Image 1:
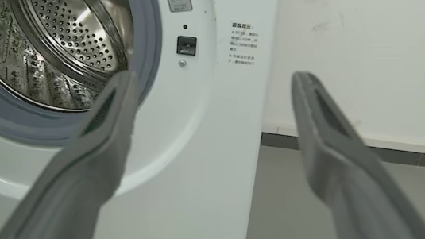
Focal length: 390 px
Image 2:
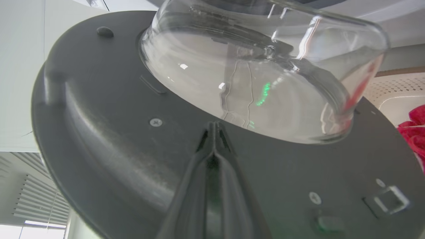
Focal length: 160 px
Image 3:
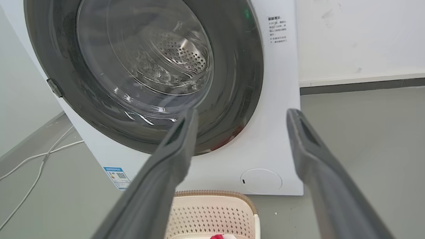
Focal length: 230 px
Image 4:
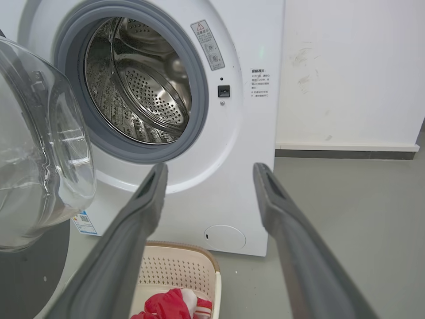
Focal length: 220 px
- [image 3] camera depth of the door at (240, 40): 36 cm
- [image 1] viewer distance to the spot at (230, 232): 55 cm
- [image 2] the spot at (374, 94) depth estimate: 45 cm
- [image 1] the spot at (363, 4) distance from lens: 94 cm
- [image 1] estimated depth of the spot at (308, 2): 96 cm
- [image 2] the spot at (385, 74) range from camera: 35 cm
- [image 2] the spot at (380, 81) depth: 39 cm
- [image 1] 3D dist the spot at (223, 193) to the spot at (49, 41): 57 cm
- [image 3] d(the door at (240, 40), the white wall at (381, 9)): 79 cm
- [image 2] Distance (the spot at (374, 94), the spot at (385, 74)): 12 cm
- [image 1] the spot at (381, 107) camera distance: 107 cm
